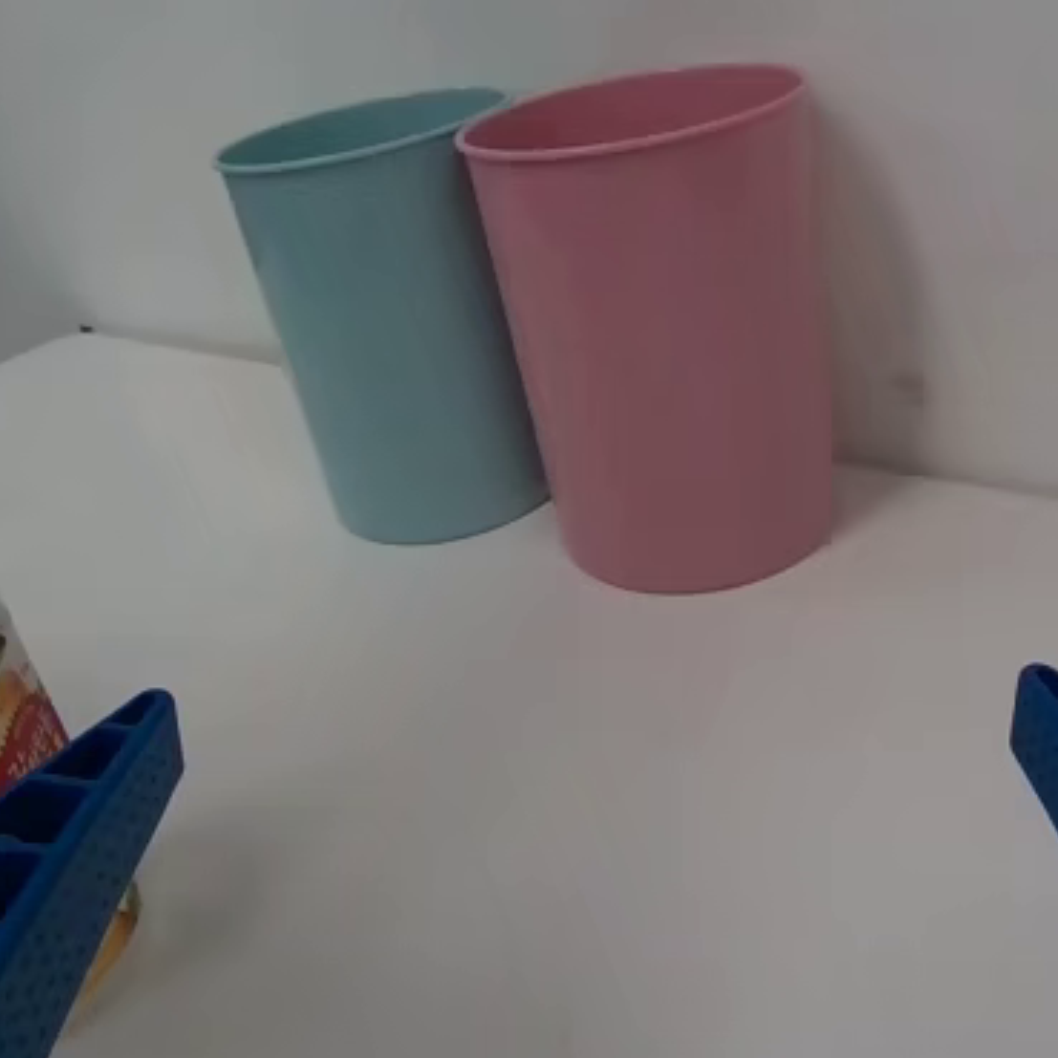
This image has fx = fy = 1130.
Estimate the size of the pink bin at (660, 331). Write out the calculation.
True span ~ 27.1 cm
Edge pixels: (623, 78), (750, 584)
Apparent span = sqrt((750 - 623)**2 + (584 - 78)**2) = 522 px
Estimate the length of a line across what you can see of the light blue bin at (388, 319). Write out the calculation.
True span ~ 26.9 cm
Edge pixels: (355, 104), (435, 544)
Apparent span = sqrt((435 - 355)**2 + (544 - 104)**2) = 447 px
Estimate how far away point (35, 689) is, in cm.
37.0
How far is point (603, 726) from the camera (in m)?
0.473
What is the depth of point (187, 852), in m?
0.447
